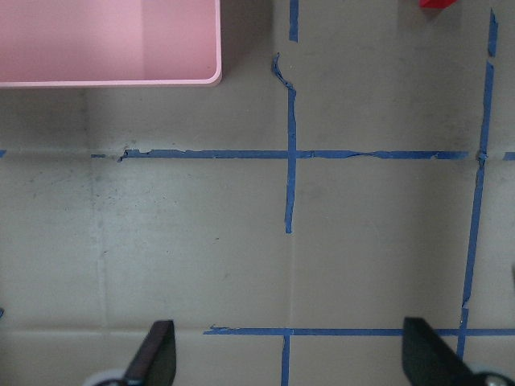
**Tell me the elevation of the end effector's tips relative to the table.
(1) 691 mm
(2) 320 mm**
2

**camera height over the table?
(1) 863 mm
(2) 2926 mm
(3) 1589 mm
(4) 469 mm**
4

